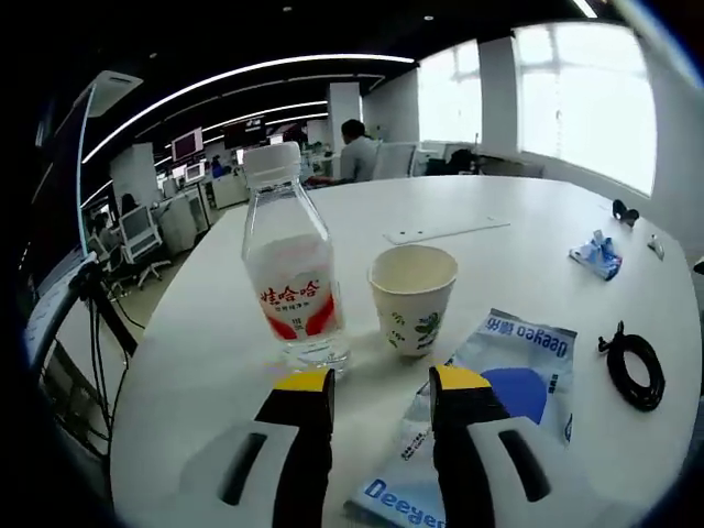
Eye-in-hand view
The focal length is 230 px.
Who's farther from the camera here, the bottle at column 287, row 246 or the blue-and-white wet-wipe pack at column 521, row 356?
The blue-and-white wet-wipe pack
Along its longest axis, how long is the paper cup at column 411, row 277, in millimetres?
88 millimetres
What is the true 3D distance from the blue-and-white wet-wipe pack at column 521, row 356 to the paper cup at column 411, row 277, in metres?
0.128 metres
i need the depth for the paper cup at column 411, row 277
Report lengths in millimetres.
205 millimetres
